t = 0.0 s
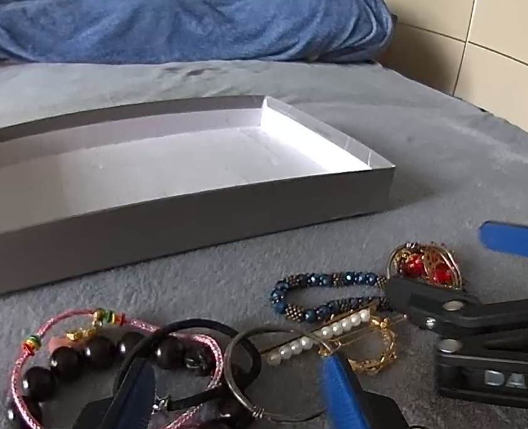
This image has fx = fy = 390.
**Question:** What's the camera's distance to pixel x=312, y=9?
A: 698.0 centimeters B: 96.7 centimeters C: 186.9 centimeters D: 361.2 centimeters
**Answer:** B: 96.7 centimeters

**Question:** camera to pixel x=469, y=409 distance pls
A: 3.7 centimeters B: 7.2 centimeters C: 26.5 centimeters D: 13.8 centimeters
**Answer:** D: 13.8 centimeters

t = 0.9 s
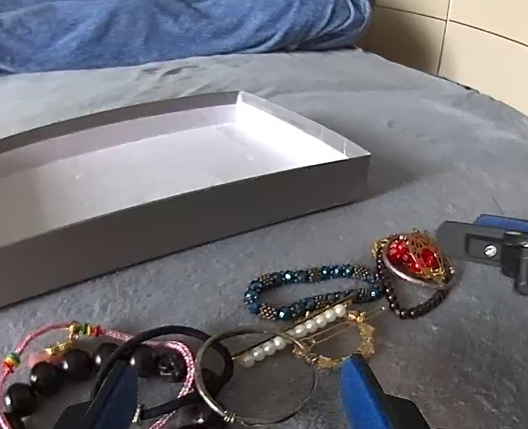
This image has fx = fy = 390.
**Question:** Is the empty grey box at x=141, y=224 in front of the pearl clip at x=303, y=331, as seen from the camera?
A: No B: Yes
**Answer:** A: No

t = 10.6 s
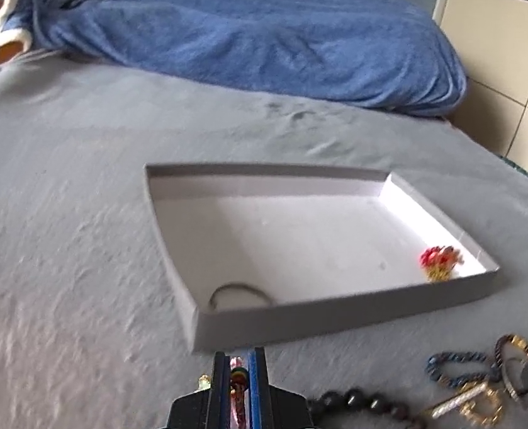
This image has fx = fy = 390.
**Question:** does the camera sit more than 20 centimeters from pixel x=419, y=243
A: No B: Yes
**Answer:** B: Yes

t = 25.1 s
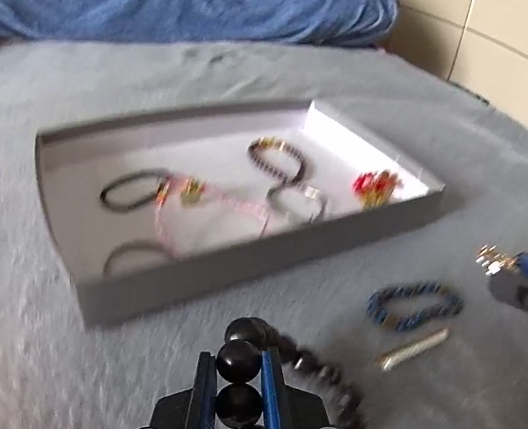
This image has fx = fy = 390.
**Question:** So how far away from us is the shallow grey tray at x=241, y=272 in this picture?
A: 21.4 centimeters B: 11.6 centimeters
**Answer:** A: 21.4 centimeters

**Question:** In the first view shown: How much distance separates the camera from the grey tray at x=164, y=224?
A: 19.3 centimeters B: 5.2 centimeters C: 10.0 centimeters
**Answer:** A: 19.3 centimeters

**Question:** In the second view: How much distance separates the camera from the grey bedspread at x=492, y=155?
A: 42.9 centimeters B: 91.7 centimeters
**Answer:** A: 42.9 centimeters

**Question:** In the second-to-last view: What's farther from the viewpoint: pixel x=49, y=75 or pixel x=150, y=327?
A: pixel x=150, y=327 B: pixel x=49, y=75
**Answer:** B: pixel x=49, y=75

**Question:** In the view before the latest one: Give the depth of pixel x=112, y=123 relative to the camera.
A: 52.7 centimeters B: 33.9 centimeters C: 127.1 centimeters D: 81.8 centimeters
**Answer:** A: 52.7 centimeters

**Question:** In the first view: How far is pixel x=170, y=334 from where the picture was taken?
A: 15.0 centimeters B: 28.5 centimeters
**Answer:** A: 15.0 centimeters

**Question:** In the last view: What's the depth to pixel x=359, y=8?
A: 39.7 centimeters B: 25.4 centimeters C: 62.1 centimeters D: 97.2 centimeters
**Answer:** D: 97.2 centimeters

